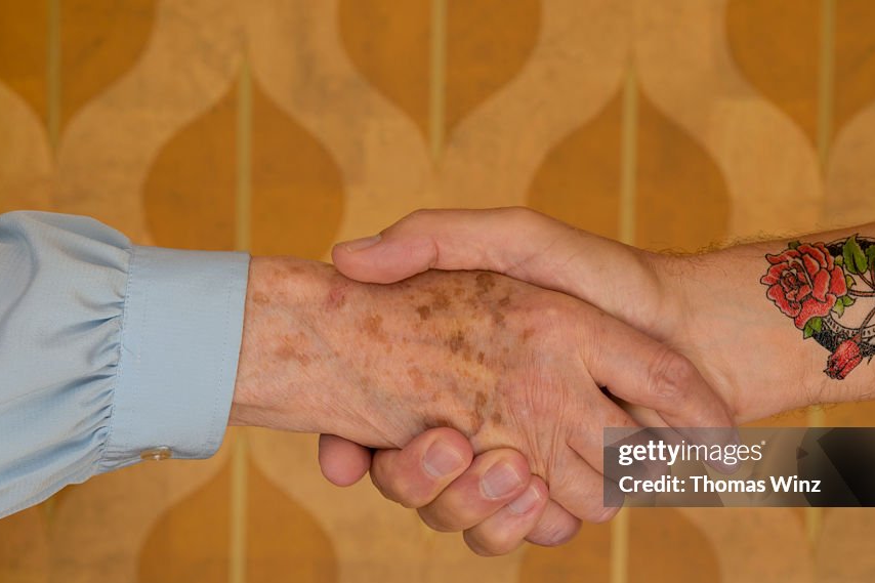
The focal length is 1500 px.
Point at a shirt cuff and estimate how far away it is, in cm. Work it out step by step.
Location: (176, 355)
Edges: (155, 455), (199, 252)
Apparent span = √((199 - 155)² + (455 - 252)²) = 208 px
Real span ≈ 7.8 cm
Depth = focal length × real span / apparent span = 1500 × 7.8 / 208 = 56.2 cm
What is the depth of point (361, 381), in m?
0.595
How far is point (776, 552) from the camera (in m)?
0.824
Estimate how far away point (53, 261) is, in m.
0.538
